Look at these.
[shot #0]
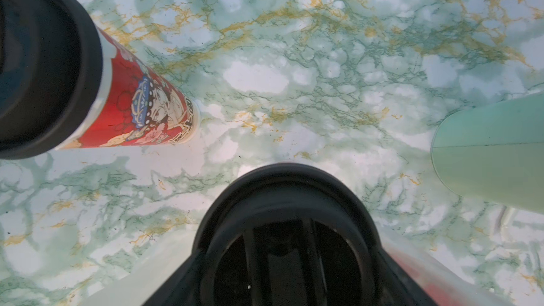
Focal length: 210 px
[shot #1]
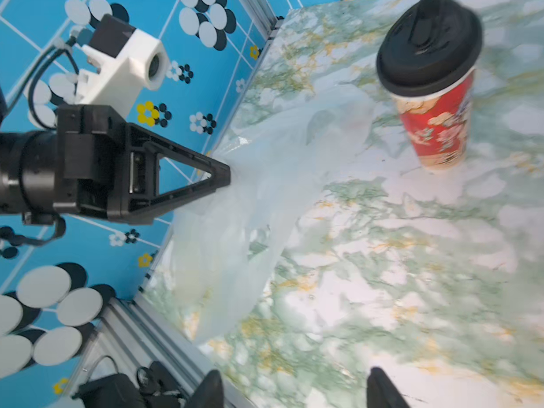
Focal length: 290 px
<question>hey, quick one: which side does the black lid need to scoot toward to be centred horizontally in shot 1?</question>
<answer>Left</answer>
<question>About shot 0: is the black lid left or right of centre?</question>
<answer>Left</answer>
